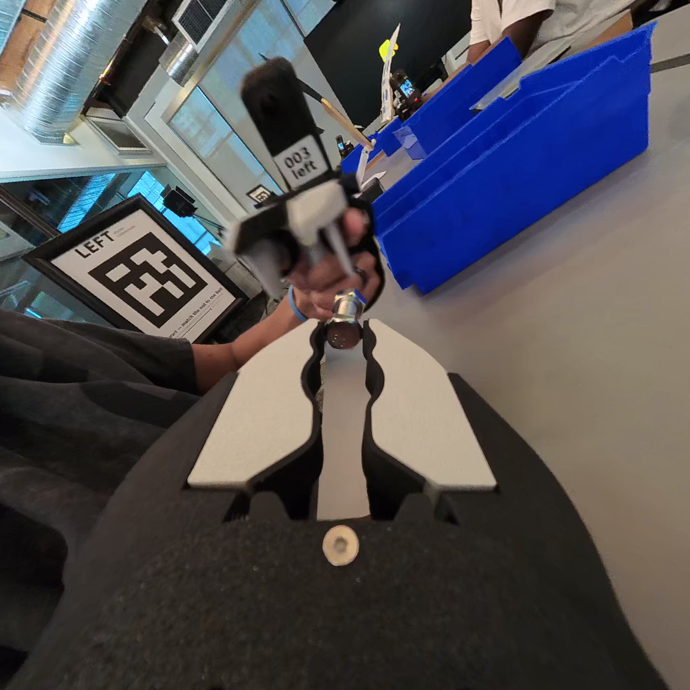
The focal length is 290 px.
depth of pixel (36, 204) 3.39m
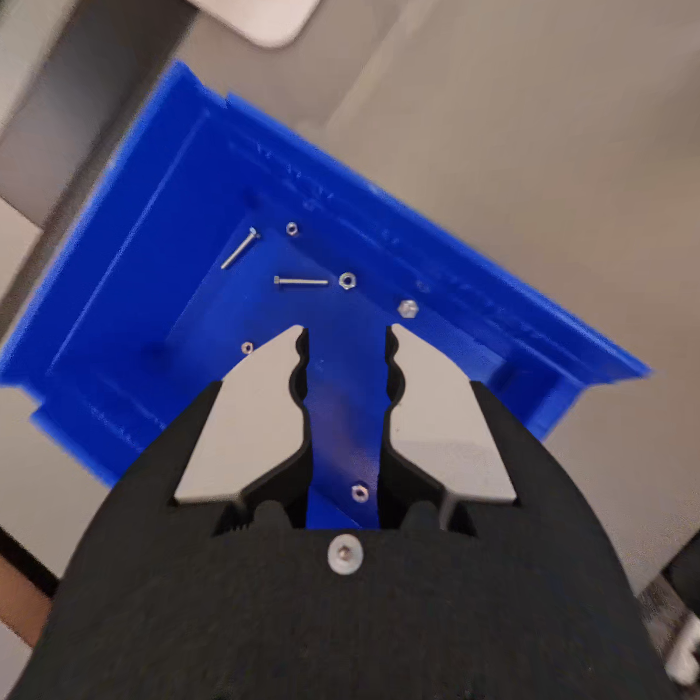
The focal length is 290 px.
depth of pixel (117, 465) 0.17m
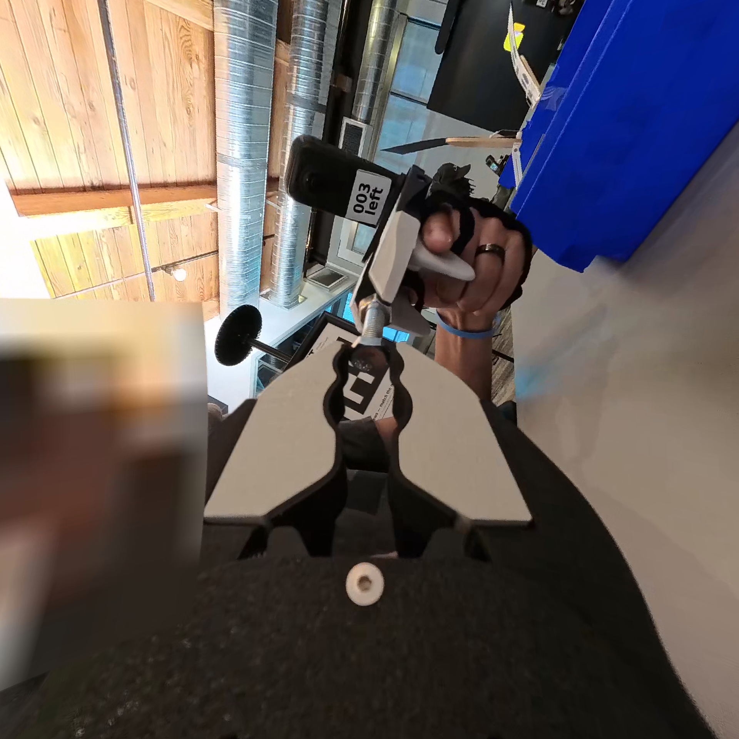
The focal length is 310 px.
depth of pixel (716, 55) 0.20m
